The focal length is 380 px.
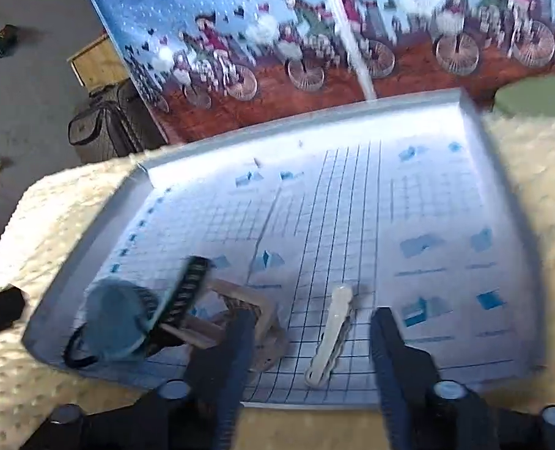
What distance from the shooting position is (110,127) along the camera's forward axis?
3.963 ft

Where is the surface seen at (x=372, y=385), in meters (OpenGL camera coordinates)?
(0.044, -0.077, -0.164)

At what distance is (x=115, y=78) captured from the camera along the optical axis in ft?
4.525

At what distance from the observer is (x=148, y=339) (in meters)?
0.184

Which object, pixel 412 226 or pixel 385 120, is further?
pixel 385 120

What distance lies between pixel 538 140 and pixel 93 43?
1.594 m

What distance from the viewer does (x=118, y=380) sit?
220 mm

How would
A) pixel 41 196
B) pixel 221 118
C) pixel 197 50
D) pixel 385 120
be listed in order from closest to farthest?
pixel 385 120
pixel 41 196
pixel 197 50
pixel 221 118

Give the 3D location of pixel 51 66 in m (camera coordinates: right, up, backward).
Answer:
(-1.448, 0.986, -1.912)

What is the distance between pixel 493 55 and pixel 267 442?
0.800 meters

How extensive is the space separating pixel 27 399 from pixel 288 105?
890 mm

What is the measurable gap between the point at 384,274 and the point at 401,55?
682 mm

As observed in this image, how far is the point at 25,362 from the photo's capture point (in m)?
0.257

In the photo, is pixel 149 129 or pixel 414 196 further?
pixel 149 129

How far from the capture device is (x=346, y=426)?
153mm

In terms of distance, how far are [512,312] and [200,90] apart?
104.4cm

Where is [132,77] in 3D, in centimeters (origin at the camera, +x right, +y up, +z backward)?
(-50.2, 49.9, -114.5)

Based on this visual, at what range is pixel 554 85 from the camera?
0.587 meters

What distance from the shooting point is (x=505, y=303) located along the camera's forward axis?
163 millimetres

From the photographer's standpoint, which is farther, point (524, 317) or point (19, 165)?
point (19, 165)

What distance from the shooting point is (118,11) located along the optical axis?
0.930 metres

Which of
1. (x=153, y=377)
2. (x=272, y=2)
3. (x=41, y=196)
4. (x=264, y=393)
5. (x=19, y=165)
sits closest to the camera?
(x=264, y=393)

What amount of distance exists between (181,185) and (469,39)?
0.646 metres
